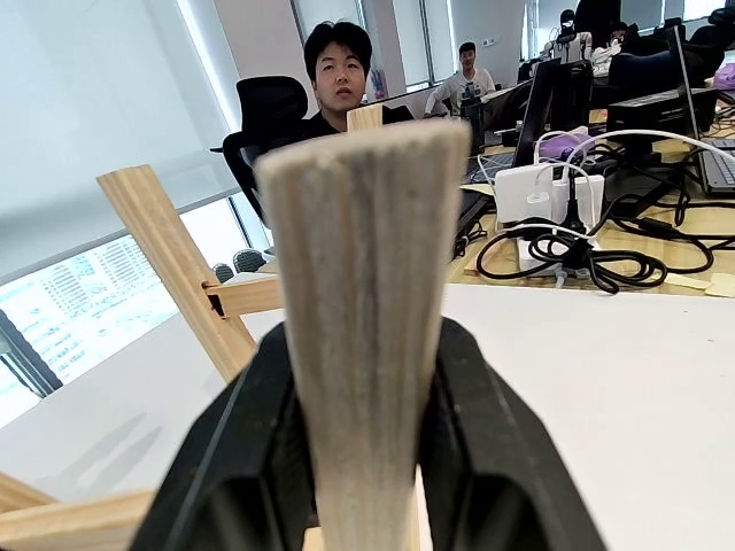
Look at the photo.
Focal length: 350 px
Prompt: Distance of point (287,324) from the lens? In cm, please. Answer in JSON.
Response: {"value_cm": 6.1}

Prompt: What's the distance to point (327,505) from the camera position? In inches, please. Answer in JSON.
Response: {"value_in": 3.1}

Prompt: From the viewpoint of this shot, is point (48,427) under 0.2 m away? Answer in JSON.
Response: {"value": false}

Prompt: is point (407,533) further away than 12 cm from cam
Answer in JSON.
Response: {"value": false}

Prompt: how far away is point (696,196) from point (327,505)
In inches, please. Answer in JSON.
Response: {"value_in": 28.5}

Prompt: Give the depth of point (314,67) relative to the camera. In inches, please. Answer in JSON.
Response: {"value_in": 41.8}

